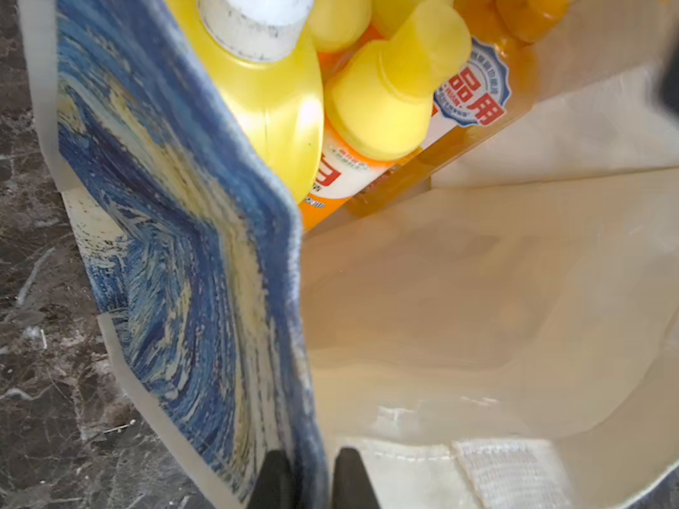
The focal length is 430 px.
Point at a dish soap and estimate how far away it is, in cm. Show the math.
Position in the image: (377, 97)
Opposite edges: (335, 75), (411, 151)
Span in the image = √((411 − 335)² + (151 − 75)²) = 107 px
True span ≈ 4.7 cm
Depth = focal length × true span ÷ span in the image = 430 × 4.7 ÷ 107 = 18.9 cm
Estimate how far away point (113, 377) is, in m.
0.301
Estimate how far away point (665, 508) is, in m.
0.472
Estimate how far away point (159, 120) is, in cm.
9.7
